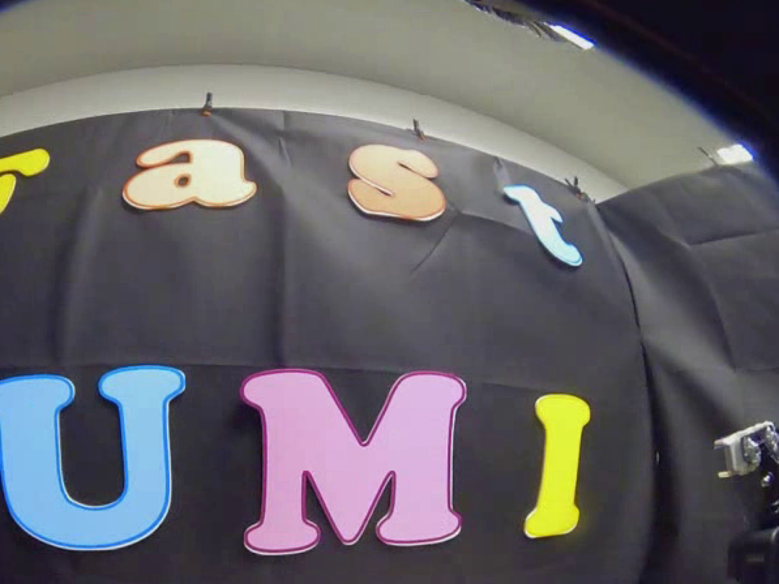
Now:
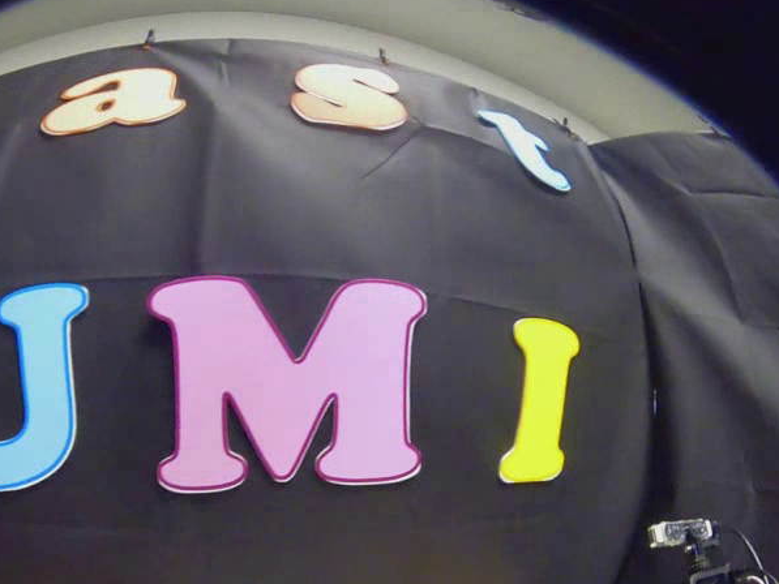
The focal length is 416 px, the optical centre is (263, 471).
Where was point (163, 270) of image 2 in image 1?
[250, 360]
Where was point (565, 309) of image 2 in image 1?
[578, 382]
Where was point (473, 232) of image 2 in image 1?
[501, 322]
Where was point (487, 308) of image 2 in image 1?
[513, 389]
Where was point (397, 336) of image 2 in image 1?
[442, 422]
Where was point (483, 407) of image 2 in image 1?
[510, 475]
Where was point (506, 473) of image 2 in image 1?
[530, 530]
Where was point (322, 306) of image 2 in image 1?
[384, 397]
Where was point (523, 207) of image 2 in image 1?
[543, 288]
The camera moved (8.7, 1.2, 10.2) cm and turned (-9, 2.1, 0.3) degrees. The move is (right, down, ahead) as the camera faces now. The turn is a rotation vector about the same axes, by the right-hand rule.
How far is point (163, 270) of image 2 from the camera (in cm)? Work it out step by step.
Match in image 1: (250, 360)
Lens distortion: too large to triangulate
Depth by eye ~ 46.9 cm
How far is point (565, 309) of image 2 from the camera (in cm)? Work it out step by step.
Match in image 1: (578, 382)
Lens distortion: too large to triangulate
Depth by eye ~ 52.9 cm
